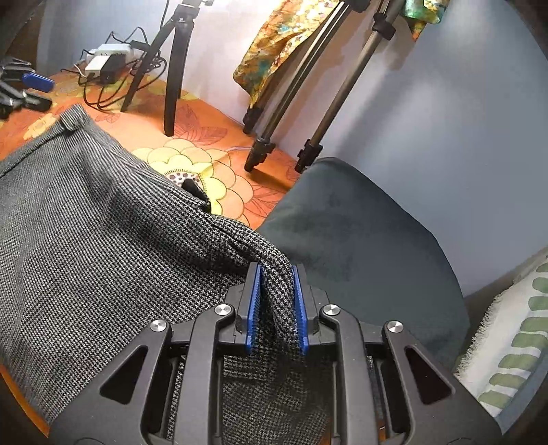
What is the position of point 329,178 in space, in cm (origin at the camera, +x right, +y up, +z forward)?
(5.7, 4.0, 21.5)

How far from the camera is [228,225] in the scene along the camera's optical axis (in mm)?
124

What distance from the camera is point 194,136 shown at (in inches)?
10.34

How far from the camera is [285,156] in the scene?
1.056 ft

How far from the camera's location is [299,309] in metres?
0.08

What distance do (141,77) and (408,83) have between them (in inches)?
13.95

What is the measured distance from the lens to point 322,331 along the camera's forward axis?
0.07 metres

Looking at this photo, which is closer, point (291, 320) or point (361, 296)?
point (291, 320)

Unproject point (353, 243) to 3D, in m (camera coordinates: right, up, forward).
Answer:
(0.069, -0.024, 0.179)

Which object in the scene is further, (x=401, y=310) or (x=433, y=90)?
(x=433, y=90)

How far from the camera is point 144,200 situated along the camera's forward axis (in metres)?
0.12

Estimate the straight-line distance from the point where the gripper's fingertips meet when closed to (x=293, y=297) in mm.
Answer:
25

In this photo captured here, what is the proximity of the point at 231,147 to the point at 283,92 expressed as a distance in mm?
107

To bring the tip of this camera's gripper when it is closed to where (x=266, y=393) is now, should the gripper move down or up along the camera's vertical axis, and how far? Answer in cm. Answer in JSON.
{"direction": "down", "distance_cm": 7.4}

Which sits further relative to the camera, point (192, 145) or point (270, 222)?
point (192, 145)

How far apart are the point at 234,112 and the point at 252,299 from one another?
315 mm

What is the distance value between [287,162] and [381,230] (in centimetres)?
17.5

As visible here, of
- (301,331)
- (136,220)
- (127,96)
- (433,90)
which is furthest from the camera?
(127,96)

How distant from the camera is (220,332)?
68 millimetres

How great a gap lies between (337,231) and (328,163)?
96 mm

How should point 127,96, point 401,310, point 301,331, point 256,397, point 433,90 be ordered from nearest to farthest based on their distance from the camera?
point 301,331 < point 256,397 < point 401,310 < point 433,90 < point 127,96

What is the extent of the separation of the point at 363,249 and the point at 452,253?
11.11 inches

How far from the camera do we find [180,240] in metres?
0.12

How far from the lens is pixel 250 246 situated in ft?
0.40

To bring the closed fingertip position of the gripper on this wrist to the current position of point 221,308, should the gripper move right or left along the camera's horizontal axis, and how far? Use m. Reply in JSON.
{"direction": "left", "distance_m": 0.023}

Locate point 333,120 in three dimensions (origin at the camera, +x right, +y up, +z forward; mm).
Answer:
(81, 134, 266)

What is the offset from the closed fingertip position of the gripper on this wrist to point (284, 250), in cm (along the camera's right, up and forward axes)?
(0.5, 1.2, 2.4)
